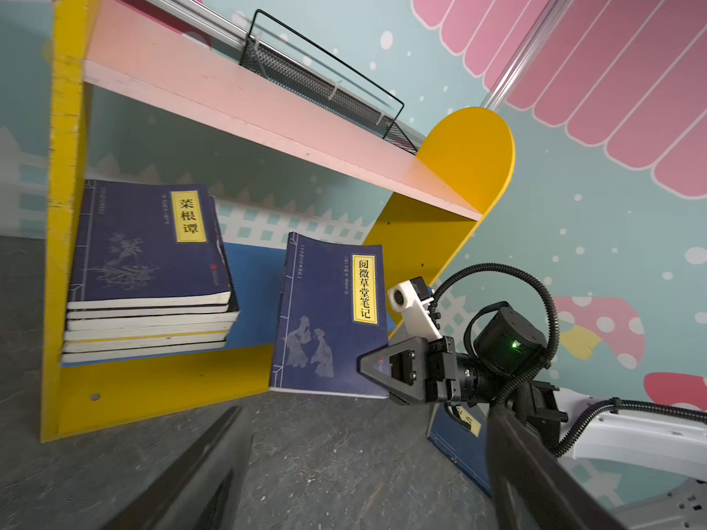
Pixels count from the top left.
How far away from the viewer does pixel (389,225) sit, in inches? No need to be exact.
25 in
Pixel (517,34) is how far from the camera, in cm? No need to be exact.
76 cm
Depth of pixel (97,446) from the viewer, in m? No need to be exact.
0.38 m
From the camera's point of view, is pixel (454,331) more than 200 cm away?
no
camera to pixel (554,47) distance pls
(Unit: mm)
739 mm
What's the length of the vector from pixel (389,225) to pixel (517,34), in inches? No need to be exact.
25 in
